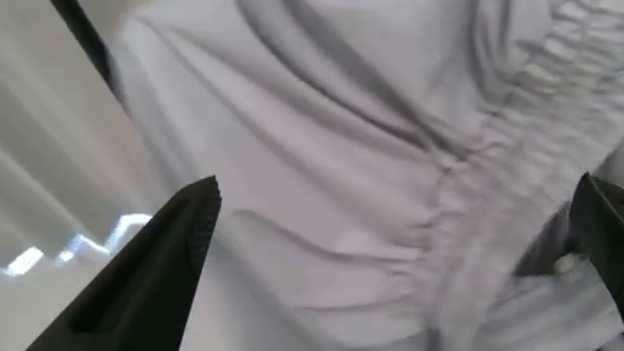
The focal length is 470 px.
Q: Find the distance between the point at (22, 57) and the camera. Answer in a sentence.
A: From the lens, the point at (22, 57) is about 1.18 meters away.
Q: At what distance from the camera does the point at (43, 32) appear? Answer in a sentence.
A: From where the picture was taken, the point at (43, 32) is about 1.13 meters away.
Q: If you stretched a string from the point at (43, 211) straight to the point at (77, 281), how long would it be? Answer in a sentence.
A: The estimated distance from the point at (77, 281) to the point at (43, 211) is 0.24 meters.
